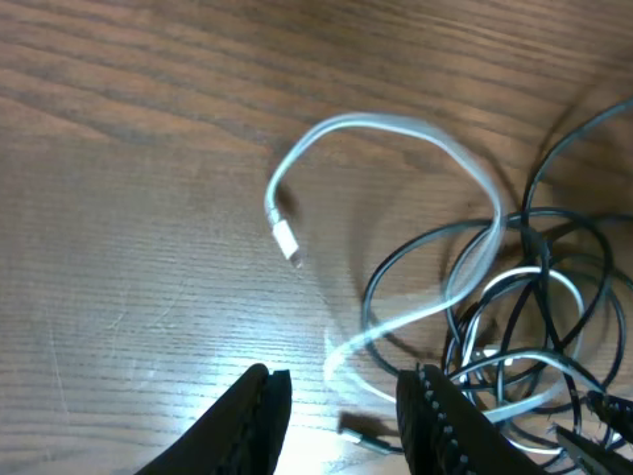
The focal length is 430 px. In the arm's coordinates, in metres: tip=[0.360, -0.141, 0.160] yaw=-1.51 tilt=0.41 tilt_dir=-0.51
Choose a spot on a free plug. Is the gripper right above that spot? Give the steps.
Free plug: pixel (285, 240)
Where the gripper would land: (278, 263)
Offset right in the picture ≈ 0.004 m
Offset up in the picture ≈ 0.014 m
Picture right, in the arm's axes = (cos(yaw), sin(yaw)) = (cos(-1.51), sin(-1.51)) = (0.061, -0.998)
Picture up, in the arm's axes = (-sin(yaw), cos(yaw)) = (0.998, 0.061)
Move = offset right * picture right + offset up * picture up = 0.004 * (0.061, -0.998) + 0.014 * (0.998, 0.061) = (0.014, -0.003) m
New position = tip + move = (0.360, -0.141) + (0.014, -0.003) = (0.374, -0.144) m
Length of the move = sqrt(0.014^2 + (-0.003)^2) = 0.014 m
Lined up (within 0.02 m)? 0.014 < 0.02, so yes
